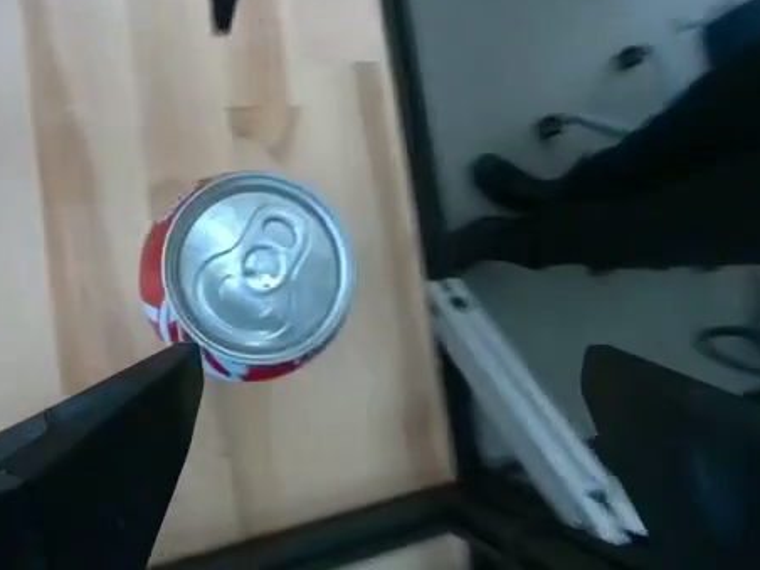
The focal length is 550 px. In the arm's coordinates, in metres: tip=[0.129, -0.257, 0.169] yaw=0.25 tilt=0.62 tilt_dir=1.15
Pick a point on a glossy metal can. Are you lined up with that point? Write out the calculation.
Glossy metal can: at (248, 264)
Where the gripper would land if lowered vertically: (314, 361)
Error right in the image: about -0.018 m
Error up in the image: about 0.026 m
Image right, in the arm's axes = (cos(yaw), sin(yaw)) = (cos(0.25), sin(0.25)) = (0.969, 0.247)
Image up, in the arm's axes = (-sin(yaw), cos(yaw)) = (-0.247, 0.969)
Move = error right * image right + error up * image up = -0.018 * (0.969, 0.247) + 0.026 * (-0.247, 0.969) = (-0.024, 0.021) m
Target = tip + move = (0.129, -0.257) + (-0.024, 0.021) = (0.105, -0.236) m
Length of the move = sqrt((-0.024)^2 + 0.021^2) = 0.032 m
Lined up (within 0.02 m)? 0.032 >= 0.02, so no
